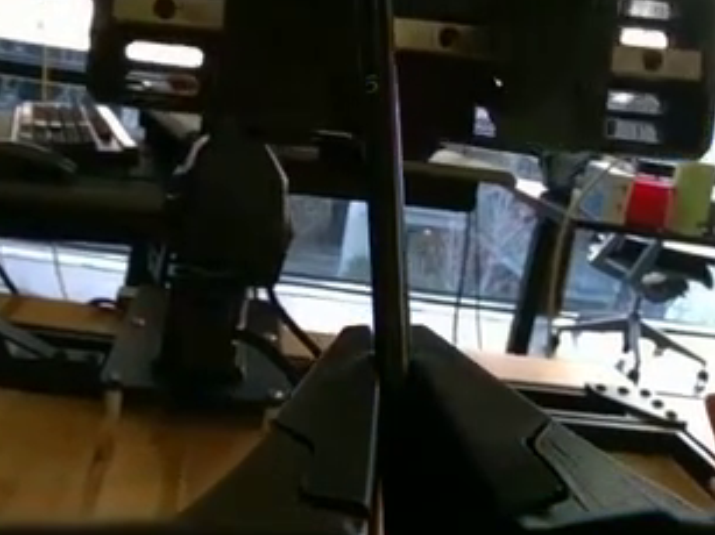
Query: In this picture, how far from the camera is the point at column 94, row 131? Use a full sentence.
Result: The depth of the point at column 94, row 131 is 100.7 cm.
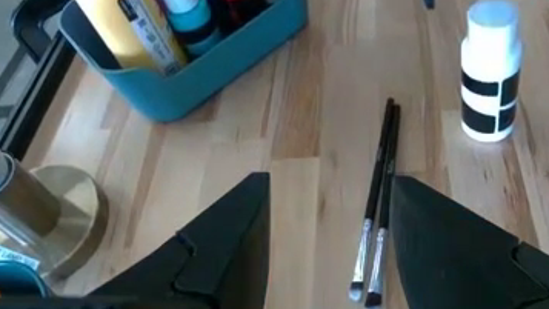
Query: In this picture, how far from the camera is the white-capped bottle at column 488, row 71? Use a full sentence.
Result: The depth of the white-capped bottle at column 488, row 71 is 28.2 cm.
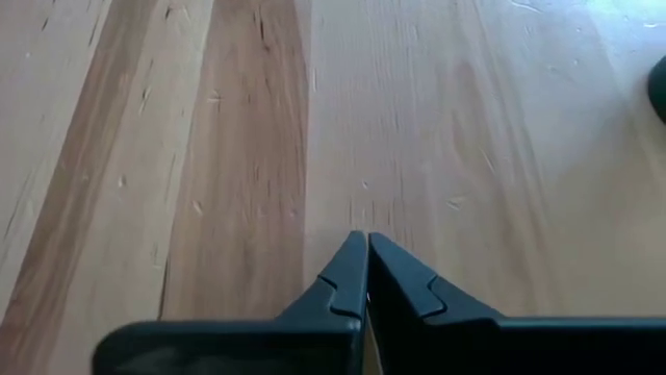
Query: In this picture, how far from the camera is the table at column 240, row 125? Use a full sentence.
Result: The depth of the table at column 240, row 125 is 11.6 cm.
